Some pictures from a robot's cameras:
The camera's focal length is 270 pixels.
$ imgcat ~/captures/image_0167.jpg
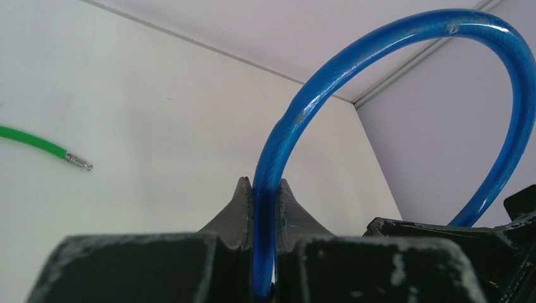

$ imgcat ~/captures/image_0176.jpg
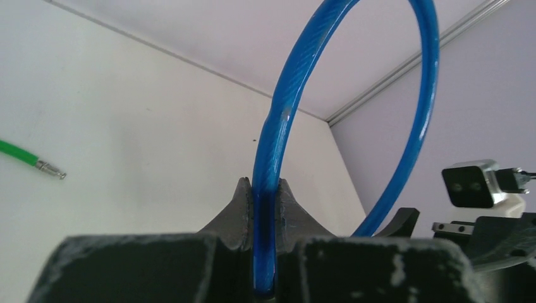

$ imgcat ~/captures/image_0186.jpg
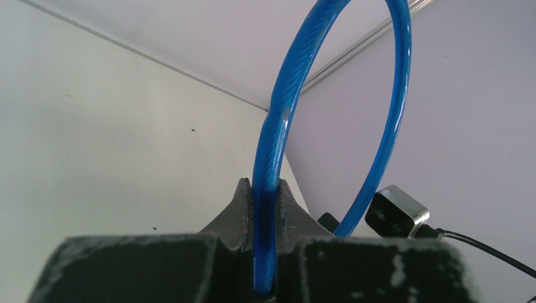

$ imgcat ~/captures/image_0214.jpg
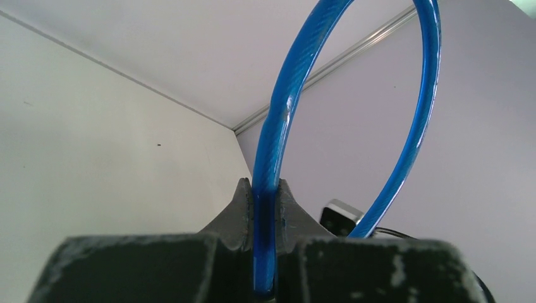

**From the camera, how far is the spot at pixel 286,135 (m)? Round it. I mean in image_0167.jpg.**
0.11 m

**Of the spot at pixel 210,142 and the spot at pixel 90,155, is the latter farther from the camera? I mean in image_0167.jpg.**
nope

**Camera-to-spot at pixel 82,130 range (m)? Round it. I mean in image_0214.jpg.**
0.47 m

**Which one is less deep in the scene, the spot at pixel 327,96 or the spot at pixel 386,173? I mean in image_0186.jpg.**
the spot at pixel 386,173

